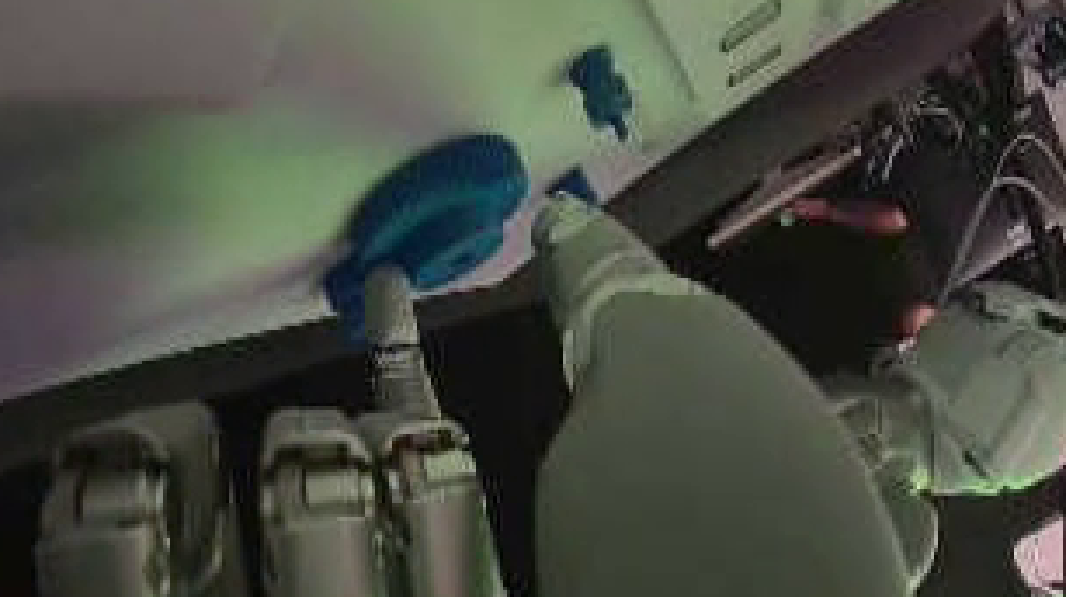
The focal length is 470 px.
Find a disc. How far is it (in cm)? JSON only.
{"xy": [432, 209], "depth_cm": 13.1}
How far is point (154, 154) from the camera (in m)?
0.066
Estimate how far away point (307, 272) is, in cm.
15.0
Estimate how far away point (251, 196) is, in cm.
9.6
